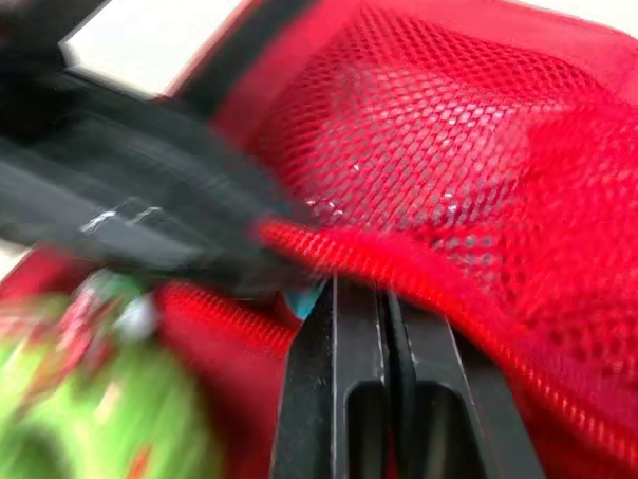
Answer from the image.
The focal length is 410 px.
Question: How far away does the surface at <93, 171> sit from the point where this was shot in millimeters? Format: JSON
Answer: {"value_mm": 80}

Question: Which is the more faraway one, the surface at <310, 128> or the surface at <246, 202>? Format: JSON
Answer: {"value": "surface at <310, 128>"}

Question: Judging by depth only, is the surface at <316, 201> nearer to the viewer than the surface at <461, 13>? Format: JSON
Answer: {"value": true}

